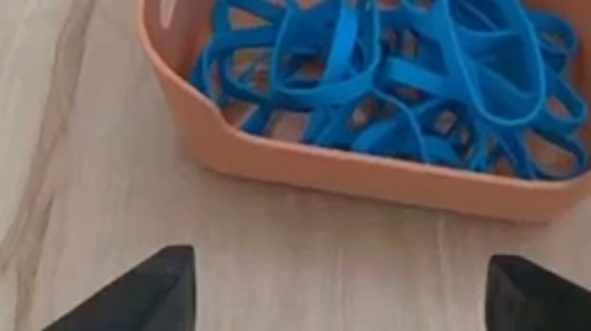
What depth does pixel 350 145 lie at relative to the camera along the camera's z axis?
0.779 feet

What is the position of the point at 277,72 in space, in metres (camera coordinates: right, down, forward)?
(-0.006, -0.029, 0.236)

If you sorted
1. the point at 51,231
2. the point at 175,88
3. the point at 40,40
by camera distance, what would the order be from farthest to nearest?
the point at 40,40 > the point at 51,231 > the point at 175,88

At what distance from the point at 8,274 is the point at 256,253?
7.5 cm

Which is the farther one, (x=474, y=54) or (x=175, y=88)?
(x=474, y=54)

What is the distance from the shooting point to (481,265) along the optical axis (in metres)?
0.238

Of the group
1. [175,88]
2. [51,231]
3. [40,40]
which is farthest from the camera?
[40,40]

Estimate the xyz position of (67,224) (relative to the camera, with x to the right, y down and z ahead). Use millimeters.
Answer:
(-71, 18, 231)

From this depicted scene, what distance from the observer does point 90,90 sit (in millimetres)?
256

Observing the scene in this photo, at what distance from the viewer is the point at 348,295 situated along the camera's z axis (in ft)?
0.750

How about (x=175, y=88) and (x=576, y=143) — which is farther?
(x=576, y=143)

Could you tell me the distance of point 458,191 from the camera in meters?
0.217

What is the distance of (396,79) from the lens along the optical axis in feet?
0.760

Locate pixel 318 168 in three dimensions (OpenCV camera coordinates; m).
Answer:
(0.007, 0.001, 0.219)

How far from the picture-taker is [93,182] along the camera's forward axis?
23.9 centimetres

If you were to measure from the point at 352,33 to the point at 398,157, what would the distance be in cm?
4.1

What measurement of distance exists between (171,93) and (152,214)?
0.170 feet

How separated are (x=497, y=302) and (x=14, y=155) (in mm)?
182

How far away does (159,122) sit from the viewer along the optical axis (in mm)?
252

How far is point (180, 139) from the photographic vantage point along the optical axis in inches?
9.55

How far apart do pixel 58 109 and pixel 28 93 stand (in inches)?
0.49

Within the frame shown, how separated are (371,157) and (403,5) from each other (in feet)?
0.206
